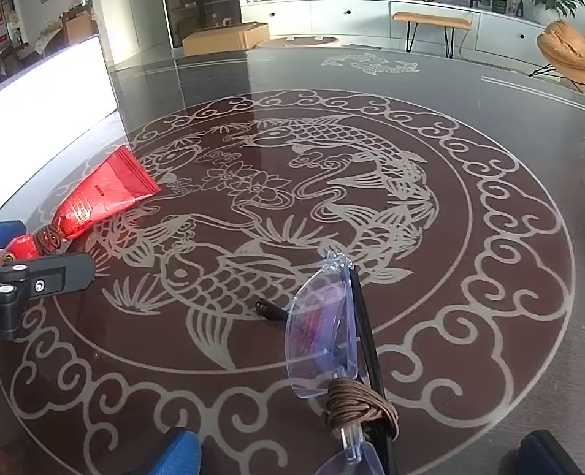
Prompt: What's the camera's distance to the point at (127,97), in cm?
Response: Depth: 43.7 centimeters.

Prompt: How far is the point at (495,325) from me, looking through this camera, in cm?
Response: The point at (495,325) sits about 12.2 centimeters away.

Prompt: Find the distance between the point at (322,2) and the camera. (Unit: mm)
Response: 2423 millimeters or so.

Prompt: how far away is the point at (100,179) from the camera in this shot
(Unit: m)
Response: Close to 0.212 meters.

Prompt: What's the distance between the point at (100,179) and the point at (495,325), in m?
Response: 0.226 meters

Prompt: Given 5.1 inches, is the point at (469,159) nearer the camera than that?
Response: No

